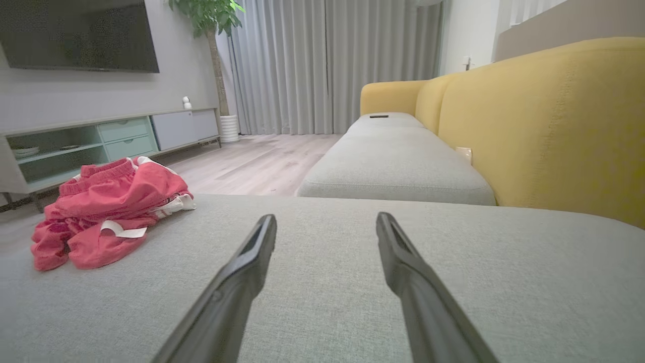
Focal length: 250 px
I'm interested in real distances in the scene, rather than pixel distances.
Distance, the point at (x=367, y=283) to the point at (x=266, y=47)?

4.240 m

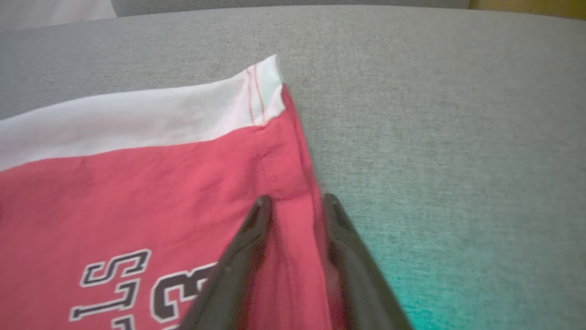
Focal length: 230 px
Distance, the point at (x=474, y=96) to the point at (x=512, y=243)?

0.072 m

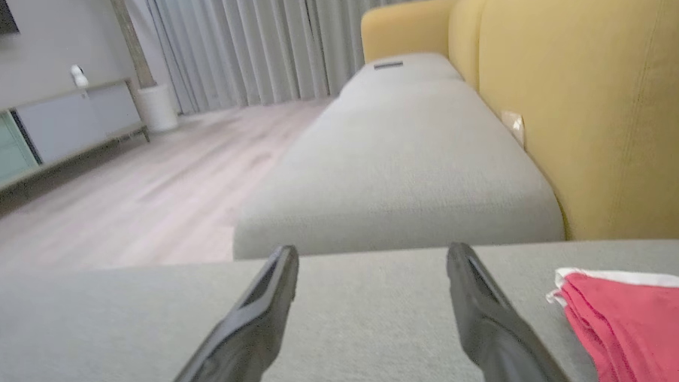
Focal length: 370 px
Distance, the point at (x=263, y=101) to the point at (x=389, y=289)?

3.865 m

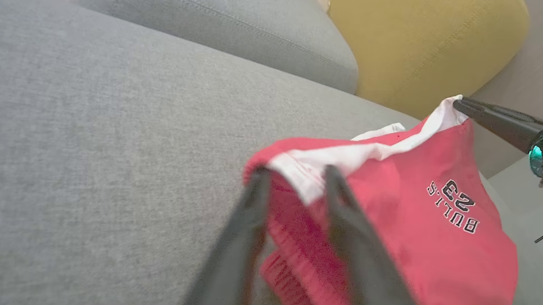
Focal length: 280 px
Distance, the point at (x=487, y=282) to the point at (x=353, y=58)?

0.594 m

